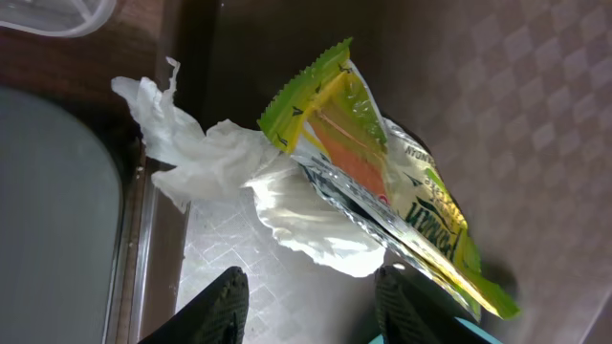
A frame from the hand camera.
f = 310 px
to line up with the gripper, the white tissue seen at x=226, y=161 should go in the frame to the right.
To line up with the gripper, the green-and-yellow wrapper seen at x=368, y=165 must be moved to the left in this image.
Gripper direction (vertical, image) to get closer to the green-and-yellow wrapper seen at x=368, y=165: up.
